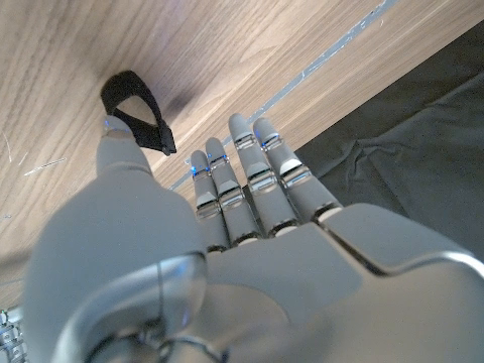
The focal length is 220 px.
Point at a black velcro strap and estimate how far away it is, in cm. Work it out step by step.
Location: (126, 86)
Endpoints: (115, 75), (152, 148)
Span in the image = √((152 − 115)² + (148 − 75)²) = 82 px
Physical span ≈ 6.6 cm
Depth = focal length × physical span ÷ span in the image = 220 × 6.6 ÷ 82 = 17.7 cm
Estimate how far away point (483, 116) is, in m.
0.38
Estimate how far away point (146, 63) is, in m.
0.17
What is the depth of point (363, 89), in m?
0.40
